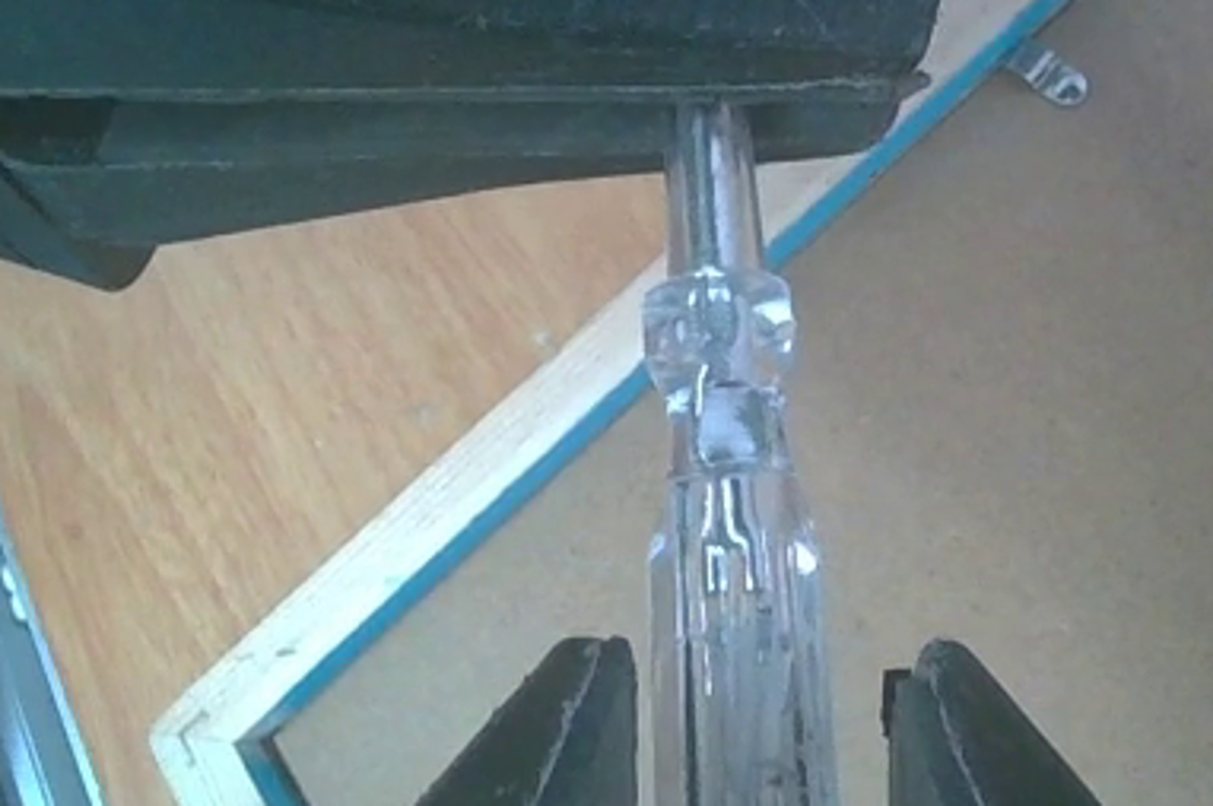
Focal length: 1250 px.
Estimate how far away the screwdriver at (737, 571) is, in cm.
9.8
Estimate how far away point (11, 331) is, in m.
0.298
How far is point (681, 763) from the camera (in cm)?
8.8
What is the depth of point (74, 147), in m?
0.106
